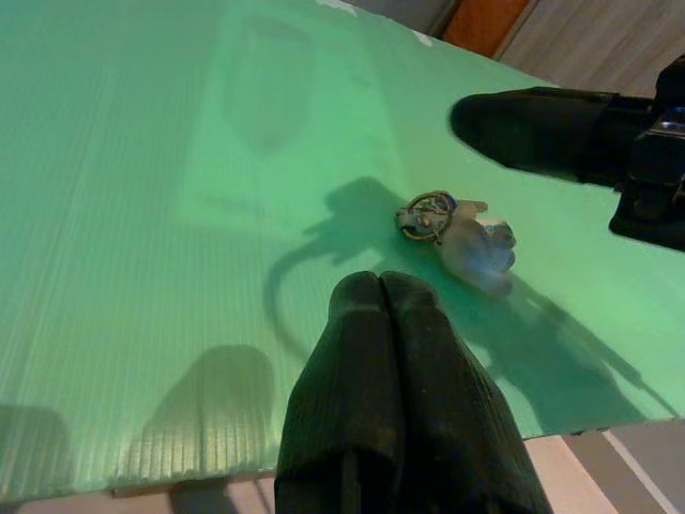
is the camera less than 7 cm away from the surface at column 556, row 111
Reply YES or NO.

NO

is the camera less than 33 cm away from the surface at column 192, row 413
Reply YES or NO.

YES

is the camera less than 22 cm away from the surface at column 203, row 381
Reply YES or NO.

YES

